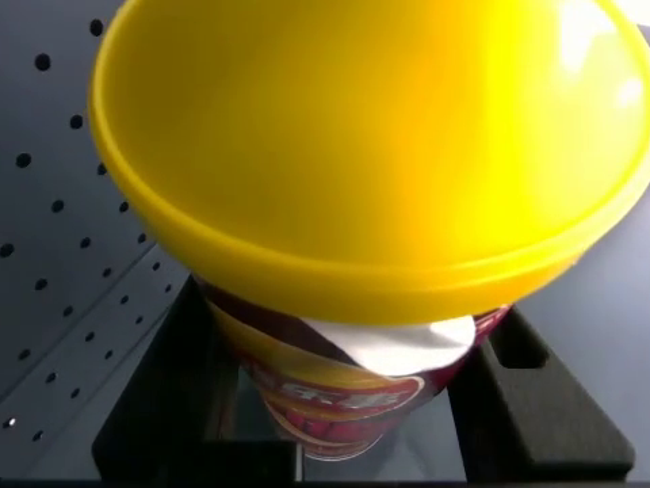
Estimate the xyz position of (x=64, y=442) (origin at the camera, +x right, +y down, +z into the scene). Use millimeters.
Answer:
(-132, 101, 213)

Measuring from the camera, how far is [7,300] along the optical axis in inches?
6.74

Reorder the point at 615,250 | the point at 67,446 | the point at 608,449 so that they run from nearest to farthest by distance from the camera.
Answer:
the point at 608,449
the point at 67,446
the point at 615,250

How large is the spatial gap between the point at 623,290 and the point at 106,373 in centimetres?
29.2

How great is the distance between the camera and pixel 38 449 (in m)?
0.208

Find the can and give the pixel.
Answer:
(370, 204)

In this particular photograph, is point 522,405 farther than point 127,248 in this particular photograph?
No

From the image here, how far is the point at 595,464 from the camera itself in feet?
0.204

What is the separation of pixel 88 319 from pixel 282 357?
186mm

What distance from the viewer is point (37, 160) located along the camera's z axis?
0.165m

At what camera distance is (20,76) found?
0.150 m

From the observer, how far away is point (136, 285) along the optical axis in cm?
23.6

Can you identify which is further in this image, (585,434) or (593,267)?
(593,267)

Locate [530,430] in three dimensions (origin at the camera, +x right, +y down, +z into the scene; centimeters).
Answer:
(3.0, 2.7, 6.5)

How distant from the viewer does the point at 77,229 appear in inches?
7.59

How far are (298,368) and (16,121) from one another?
0.152 metres

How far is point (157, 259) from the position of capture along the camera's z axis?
9.64 inches
